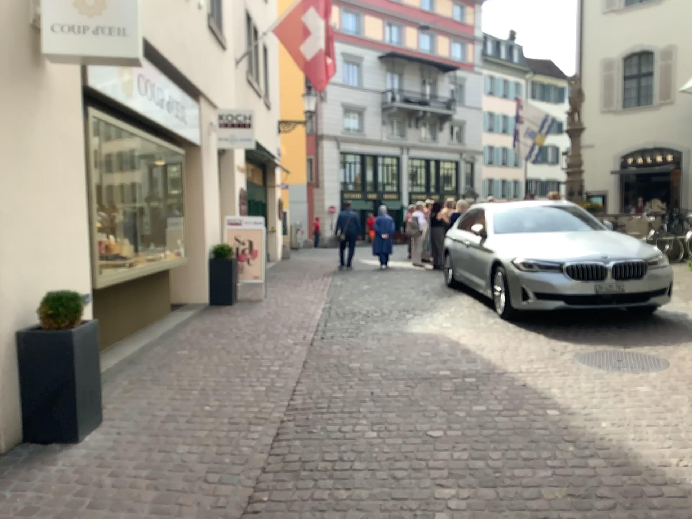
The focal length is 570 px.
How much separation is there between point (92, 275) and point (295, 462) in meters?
2.63

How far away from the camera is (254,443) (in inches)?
136

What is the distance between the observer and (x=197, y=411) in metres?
4.03

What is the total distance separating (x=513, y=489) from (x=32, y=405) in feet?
9.18

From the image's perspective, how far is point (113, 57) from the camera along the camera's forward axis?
3.98 meters

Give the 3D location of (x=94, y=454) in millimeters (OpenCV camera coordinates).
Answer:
(-1421, 1124, 3303)

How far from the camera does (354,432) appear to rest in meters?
3.54

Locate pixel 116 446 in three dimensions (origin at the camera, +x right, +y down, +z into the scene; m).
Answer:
(-1.34, 1.12, 3.42)

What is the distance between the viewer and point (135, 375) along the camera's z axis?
15.9ft

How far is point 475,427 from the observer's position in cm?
350

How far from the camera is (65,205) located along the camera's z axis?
13.5 feet

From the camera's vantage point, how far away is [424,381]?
14.8 feet

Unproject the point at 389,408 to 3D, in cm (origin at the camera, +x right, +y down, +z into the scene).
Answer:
(34, 102, 392)

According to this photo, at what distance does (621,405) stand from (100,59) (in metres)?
4.24

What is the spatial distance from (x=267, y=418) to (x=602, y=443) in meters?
2.06

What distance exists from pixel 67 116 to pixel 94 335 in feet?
5.30

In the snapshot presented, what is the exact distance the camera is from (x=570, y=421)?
11.5ft
